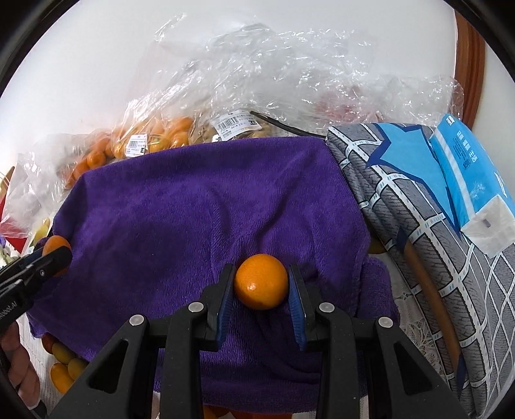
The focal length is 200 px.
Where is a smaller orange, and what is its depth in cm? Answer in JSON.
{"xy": [261, 282], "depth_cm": 10.0}
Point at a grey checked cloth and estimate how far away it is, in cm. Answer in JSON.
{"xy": [418, 226], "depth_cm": 9.7}
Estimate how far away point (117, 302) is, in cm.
12.0
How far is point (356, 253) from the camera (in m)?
0.106
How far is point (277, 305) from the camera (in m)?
0.103
